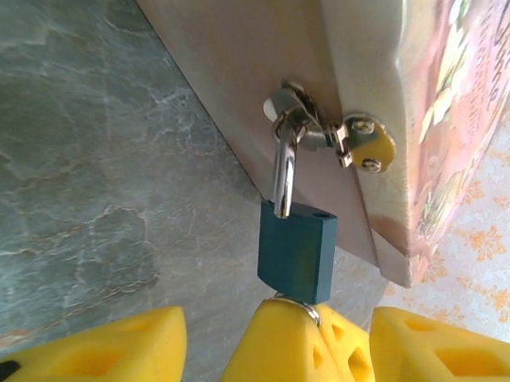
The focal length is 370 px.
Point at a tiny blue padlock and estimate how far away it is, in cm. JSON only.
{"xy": [297, 245], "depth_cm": 10.0}
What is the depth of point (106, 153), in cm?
12.1
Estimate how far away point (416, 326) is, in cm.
8.0
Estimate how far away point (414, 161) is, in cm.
9.3
